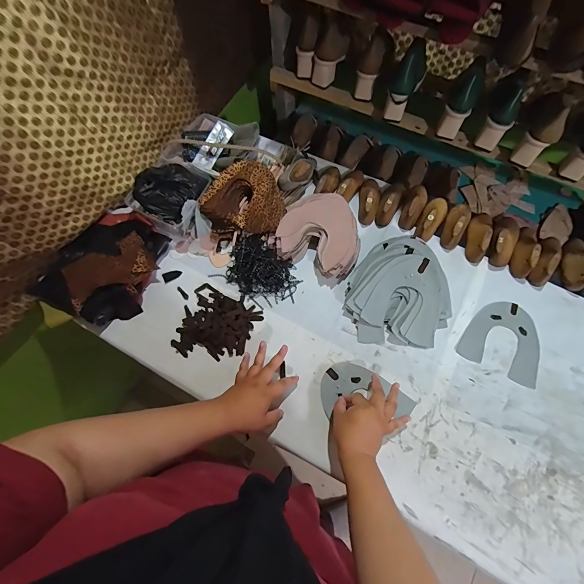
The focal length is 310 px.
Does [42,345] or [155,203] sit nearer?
[155,203]

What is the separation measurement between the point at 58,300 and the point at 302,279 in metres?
0.55

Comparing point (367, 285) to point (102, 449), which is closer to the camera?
point (102, 449)

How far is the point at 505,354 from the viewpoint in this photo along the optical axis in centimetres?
63.5

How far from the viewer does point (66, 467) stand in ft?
1.13

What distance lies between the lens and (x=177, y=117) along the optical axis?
2.776 ft

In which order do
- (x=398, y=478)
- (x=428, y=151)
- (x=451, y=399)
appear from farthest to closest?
(x=428, y=151), (x=451, y=399), (x=398, y=478)

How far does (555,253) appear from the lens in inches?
26.35

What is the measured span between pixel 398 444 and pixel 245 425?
0.947 feet

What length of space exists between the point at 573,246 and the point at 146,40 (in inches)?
42.31

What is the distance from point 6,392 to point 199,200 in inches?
28.90

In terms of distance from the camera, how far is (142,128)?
76.4 centimetres

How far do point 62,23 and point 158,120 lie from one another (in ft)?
0.88

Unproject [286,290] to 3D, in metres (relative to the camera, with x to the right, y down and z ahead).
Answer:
(-0.012, -0.003, 0.703)

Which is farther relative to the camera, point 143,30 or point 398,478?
point 143,30

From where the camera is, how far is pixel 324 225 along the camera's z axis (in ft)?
2.33

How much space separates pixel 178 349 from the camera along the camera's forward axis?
2.116ft

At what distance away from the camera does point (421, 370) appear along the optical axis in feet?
2.05

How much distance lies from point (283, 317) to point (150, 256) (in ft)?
1.09

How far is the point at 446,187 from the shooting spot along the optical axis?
0.85m

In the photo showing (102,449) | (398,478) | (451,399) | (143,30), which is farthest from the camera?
(143,30)

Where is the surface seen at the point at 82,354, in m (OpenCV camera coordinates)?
(-0.679, 0.204, 0.996)

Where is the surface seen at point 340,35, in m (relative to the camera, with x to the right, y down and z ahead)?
(0.118, -0.630, 0.757)
